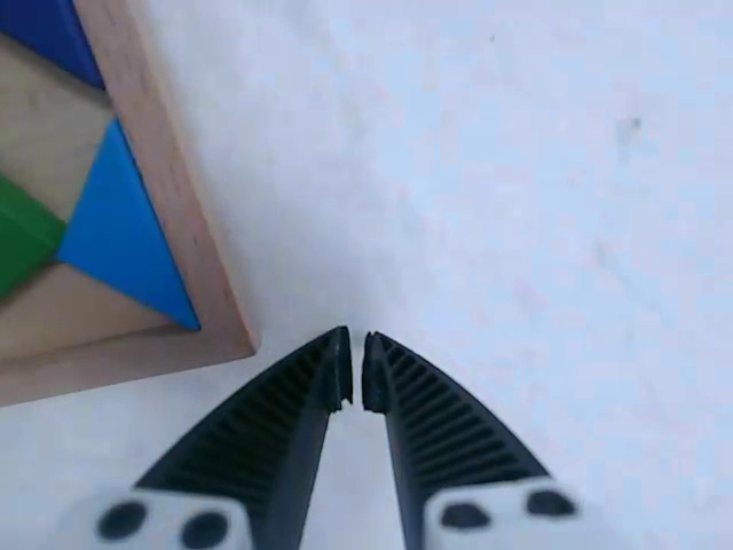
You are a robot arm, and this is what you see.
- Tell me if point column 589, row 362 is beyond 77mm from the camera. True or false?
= True
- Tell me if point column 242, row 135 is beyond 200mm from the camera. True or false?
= False
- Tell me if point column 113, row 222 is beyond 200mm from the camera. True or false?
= False
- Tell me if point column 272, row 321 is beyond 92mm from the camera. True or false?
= True
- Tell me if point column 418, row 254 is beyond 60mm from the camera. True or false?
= True
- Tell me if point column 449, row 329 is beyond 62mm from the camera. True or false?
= True
